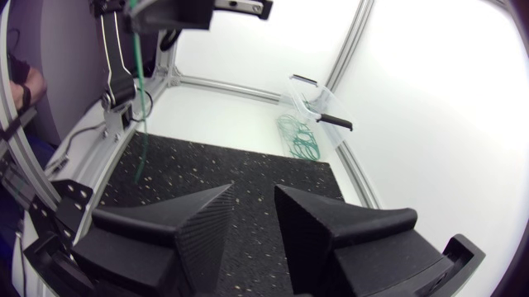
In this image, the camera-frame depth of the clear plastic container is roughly 462 mm.
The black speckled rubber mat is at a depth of 280 mm.
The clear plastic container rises 181 mm from the table.
